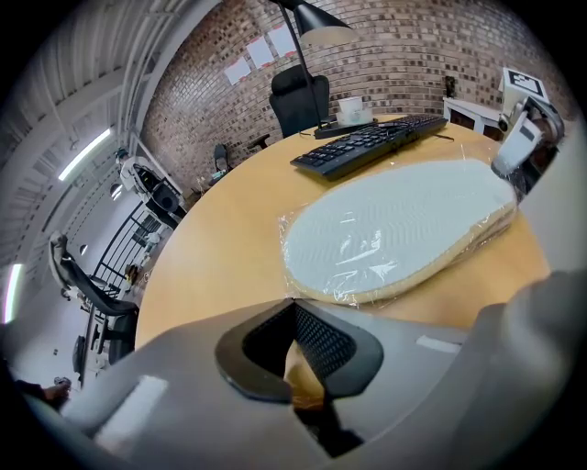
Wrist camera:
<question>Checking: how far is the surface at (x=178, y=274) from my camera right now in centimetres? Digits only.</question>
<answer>20.7</answer>
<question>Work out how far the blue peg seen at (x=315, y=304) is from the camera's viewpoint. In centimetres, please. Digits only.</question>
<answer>Not in view.</answer>
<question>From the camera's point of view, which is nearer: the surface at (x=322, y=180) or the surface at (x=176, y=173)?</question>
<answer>surface at (x=322, y=180)</answer>
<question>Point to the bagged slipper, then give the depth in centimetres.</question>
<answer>(x=393, y=229), 11.2 centimetres</answer>
